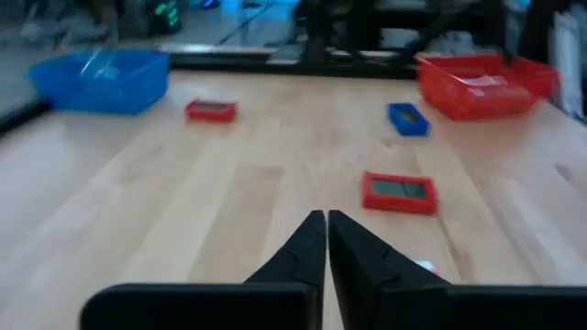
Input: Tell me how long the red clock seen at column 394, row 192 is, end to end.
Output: 6.2 cm.
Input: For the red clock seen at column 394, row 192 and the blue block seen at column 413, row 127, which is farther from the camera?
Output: The blue block.
